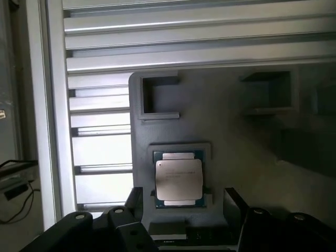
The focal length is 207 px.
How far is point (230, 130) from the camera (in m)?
0.195
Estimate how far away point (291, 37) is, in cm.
19.8
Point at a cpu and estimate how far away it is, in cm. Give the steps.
Location: (178, 181)
Endpoints: (179, 152), (179, 205)
Size in the image = 205 - 152 = 53 px
True size: about 4.9 cm
Depth = focal length * true size / size in the image = 207 * 4.9 / 53 = 19.1 cm
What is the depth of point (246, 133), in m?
0.195
